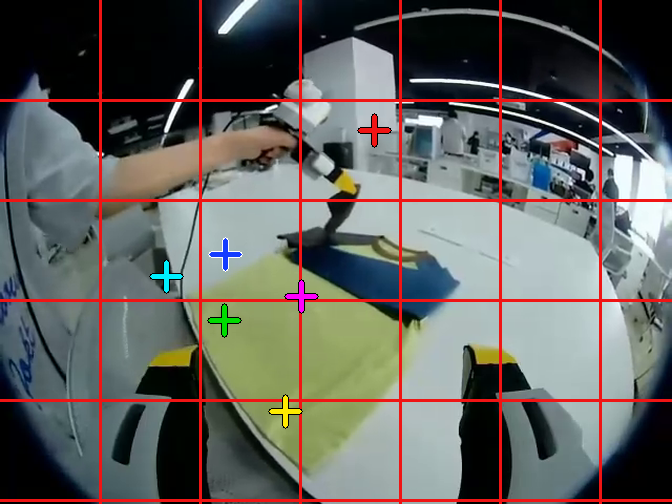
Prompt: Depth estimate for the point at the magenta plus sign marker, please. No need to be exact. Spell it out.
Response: Thirty-seven centimetres

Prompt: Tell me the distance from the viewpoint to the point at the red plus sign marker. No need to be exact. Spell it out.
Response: Two hundred seventy-eight centimetres

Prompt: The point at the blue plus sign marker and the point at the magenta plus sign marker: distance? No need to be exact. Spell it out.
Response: Twenty-six centimetres

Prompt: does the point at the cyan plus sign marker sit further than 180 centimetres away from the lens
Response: No

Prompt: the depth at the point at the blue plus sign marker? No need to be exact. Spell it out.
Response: Fifty-one centimetres

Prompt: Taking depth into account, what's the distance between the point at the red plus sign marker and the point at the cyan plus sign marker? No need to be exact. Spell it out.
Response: Three hundred centimetres

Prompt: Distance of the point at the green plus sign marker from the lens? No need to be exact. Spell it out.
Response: Thirty-two centimetres

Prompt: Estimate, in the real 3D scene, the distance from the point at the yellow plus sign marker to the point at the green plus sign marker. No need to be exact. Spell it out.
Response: Eighteen centimetres

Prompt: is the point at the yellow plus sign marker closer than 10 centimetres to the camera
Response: No

